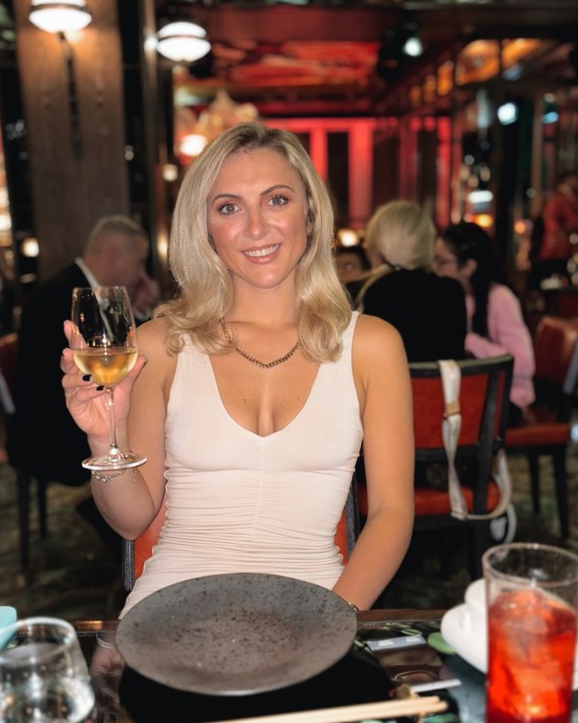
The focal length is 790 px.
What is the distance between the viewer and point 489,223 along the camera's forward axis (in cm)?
1097

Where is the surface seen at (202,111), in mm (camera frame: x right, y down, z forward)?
(-1670, -4823, 15316)

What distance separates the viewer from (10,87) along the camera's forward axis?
15.6 ft

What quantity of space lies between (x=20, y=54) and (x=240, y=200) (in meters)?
3.65

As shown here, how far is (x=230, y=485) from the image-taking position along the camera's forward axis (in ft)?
5.35

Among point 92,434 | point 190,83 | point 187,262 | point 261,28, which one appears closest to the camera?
point 92,434

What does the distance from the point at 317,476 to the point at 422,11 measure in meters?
8.24

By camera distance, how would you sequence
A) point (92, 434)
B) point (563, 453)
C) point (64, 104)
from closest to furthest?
point (92, 434), point (563, 453), point (64, 104)

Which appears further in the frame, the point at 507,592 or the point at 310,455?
the point at 310,455

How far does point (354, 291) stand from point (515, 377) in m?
0.82

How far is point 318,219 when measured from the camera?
1803 millimetres

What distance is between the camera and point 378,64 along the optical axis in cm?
976

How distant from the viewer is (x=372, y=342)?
5.70ft

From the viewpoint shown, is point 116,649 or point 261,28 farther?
point 261,28

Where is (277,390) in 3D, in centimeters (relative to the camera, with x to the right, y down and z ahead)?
(-3, 6, 172)

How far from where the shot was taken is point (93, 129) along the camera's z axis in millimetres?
4780

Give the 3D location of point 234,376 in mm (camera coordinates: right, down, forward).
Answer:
(-122, 34, 1749)

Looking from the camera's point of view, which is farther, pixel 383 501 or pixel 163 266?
pixel 163 266

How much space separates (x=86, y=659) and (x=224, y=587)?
20cm

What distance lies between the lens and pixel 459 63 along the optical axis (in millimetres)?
11025

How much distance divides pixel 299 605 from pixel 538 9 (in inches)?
363

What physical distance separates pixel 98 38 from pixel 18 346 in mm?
2332

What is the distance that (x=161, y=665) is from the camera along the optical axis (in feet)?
2.92
